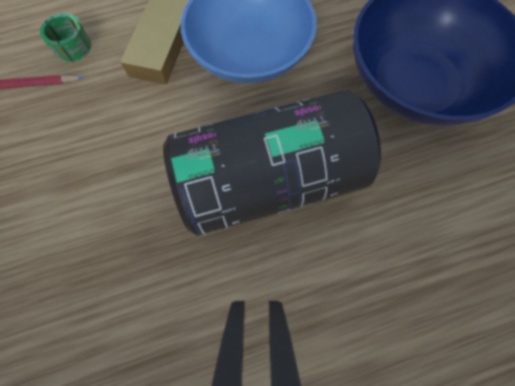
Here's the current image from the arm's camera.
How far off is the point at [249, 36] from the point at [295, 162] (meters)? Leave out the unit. 0.16
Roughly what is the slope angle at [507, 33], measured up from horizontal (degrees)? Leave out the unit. 73
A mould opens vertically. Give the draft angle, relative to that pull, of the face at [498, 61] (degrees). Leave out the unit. 34
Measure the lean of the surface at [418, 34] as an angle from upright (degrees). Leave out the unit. 52
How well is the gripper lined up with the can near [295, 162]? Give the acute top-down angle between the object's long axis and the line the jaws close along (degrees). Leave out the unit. 16
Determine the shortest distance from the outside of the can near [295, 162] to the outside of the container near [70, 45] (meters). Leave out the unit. 0.14
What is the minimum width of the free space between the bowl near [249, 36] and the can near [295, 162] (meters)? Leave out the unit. 0.04
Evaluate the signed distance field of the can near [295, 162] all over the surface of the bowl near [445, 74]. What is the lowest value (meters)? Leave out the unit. 0.02
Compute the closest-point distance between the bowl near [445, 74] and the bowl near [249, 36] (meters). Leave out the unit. 0.03
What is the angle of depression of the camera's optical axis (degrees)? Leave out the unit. 71
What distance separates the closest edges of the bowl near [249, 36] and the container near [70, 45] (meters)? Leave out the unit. 0.09
